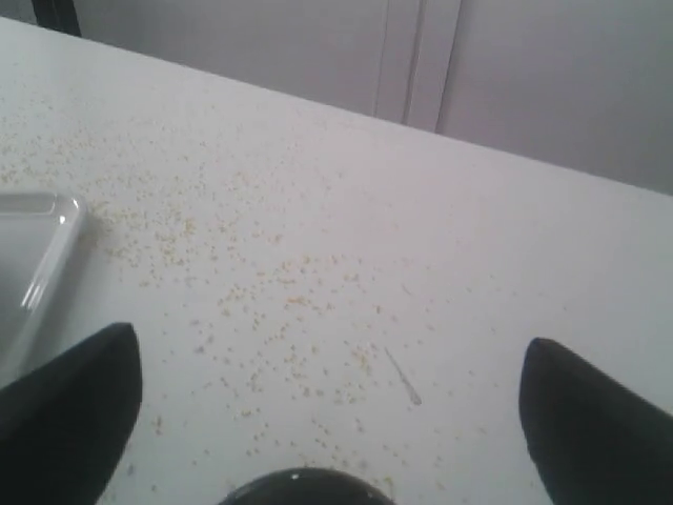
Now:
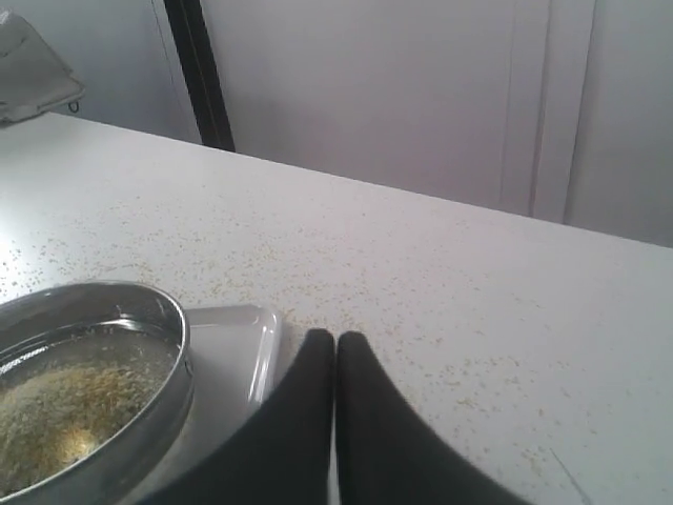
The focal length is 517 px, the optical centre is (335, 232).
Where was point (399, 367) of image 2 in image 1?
[227, 265]
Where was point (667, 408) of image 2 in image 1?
[506, 304]
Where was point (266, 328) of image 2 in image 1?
[64, 219]
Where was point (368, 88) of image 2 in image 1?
out of view
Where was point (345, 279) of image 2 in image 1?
[178, 172]
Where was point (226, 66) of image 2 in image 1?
out of view
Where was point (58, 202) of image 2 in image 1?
out of view
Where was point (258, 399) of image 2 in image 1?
[36, 299]
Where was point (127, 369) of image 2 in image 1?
out of view
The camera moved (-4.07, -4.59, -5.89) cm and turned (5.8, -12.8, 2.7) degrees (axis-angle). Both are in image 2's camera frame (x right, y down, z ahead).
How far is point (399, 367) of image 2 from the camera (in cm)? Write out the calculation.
Match in image 1: (227, 265)
Lens distortion: small
Corrected for the turn = (227, 265) rotated by (-5.8, 12.8, -2.7) degrees = (346, 319)
Parallax in x = 346 − 399 = -53 px
Pixels from centre = 346 − 335 = 11 px
Depth = (focal length × move right − pixels from centre × move ahead) ÷ parallax = (517 × (-4.07) − 11 × (-5.89)) ÷ (-53) = (-2104.19 − (-64.79)) ÷ (-53) = -2039.4 ÷ (-53) = 38.5 cm
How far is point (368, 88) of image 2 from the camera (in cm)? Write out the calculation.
Match in image 1: out of view, so can't triangulate
Depth ≈ 105.7 cm
